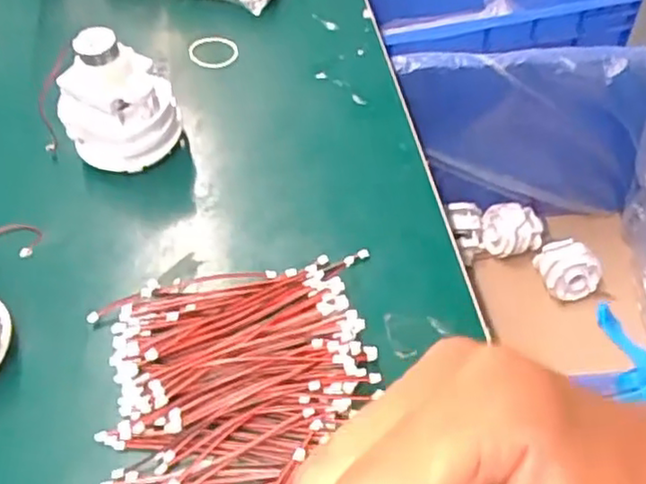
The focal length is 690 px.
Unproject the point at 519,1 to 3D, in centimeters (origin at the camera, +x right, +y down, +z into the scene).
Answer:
(34.7, -42.5, 120.7)

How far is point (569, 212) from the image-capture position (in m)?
0.959

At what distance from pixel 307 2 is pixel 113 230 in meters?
0.253

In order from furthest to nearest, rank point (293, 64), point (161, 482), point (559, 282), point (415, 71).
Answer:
point (559, 282) → point (415, 71) → point (293, 64) → point (161, 482)

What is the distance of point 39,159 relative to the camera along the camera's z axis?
0.482 m

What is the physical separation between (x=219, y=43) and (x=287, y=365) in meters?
0.287

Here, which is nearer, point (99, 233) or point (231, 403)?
point (231, 403)

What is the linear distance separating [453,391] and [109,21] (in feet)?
1.678

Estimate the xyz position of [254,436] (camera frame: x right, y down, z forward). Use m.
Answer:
(-0.033, 0.095, 0.335)

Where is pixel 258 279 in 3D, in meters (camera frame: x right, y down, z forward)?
(-0.036, 0.021, 0.386)

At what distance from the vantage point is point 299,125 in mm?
472

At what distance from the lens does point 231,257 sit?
1.347 feet

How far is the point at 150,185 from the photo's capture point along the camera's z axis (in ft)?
1.492

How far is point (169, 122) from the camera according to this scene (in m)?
0.453

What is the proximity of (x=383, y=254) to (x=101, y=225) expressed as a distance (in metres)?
0.177

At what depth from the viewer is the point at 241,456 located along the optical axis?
33.2 cm

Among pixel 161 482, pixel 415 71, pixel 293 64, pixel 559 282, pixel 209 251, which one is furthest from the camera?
pixel 559 282

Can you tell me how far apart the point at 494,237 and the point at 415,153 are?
51.8 centimetres

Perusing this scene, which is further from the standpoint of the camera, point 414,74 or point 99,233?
point 414,74

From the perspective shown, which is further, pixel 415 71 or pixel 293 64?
pixel 415 71

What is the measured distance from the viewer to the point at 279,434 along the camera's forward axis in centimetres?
33.6

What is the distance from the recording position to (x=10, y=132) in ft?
1.742

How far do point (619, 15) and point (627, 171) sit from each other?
0.196m
